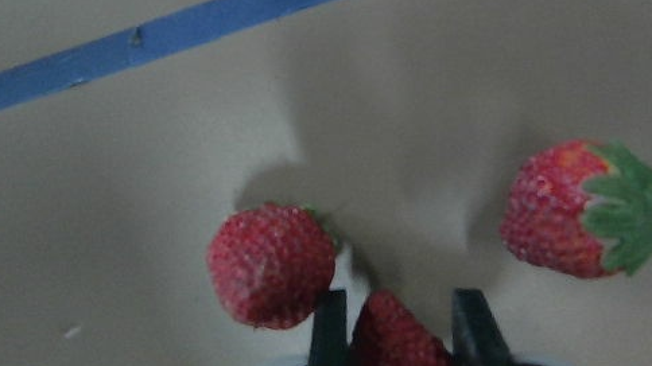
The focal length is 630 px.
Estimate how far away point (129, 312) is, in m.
0.18
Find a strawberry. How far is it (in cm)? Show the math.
Location: (585, 213)
Opposite edges: (568, 274), (604, 144)
Size in the image = √((604 - 568)² + (274 - 144)²) = 135 px
Actual size ≈ 3.1 cm
Distance = focal length × actual size / size in the image = 630 × 3.1 / 135 = 14.5 cm
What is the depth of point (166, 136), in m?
0.17
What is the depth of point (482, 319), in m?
0.14
